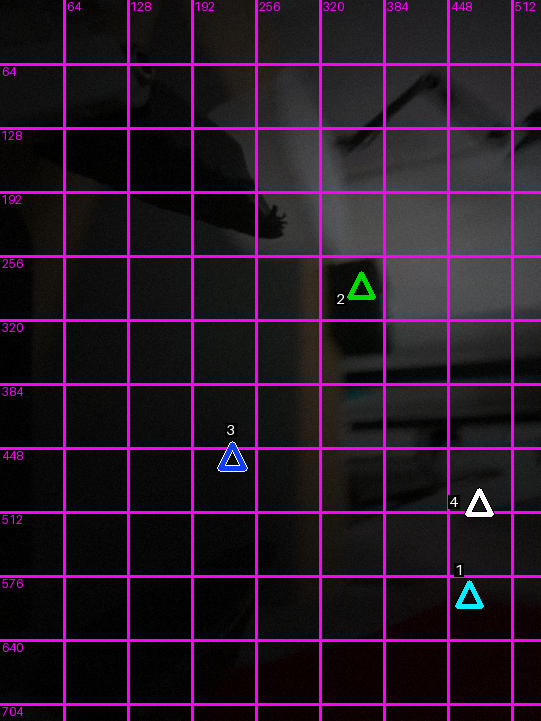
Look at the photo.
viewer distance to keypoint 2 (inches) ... 32.6
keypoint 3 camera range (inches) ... 16.1
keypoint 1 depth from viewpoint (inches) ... 7.6
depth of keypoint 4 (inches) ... 104.6
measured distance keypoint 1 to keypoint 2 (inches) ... 27.7
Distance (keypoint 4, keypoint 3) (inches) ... 105.9
